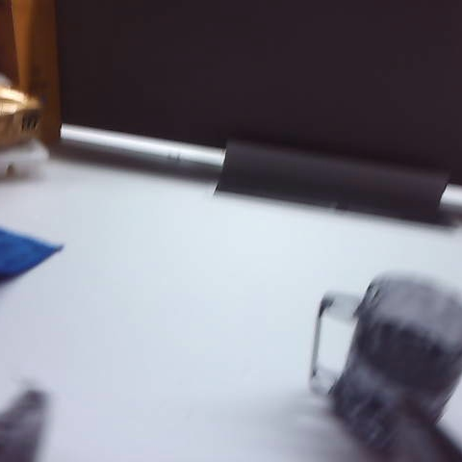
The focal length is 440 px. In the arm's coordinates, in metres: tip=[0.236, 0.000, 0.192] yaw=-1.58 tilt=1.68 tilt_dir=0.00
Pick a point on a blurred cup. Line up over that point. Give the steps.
Blurred cup: pixel (410, 351)
Where the gripper would land: below the image
Offset right in the image: about 0.111 m
Offset up in the image: about 0.144 m
Image right, in the arm's axes = (cos(yaw), sin(yaw)) = (cos(-1.58), sin(-1.58)) = (-0.009, -1.000)
Image up, in the arm's axes = (-sin(yaw), cos(yaw)) = (1.000, -0.009)
Move = offset right * image right + offset up * image up = 0.111 * (-0.009, -1.000) + 0.144 * (1.000, -0.009) = (0.143, -0.112) m
Goal = tip + move = (0.236, 0.000) + (0.143, -0.112) = (0.379, -0.112) m
Distance to move = sqrt(0.143^2 + (-0.112)^2) = 0.182 m
Lined up to begin with (within 0.02 m)? 0.182 >= 0.02, so no
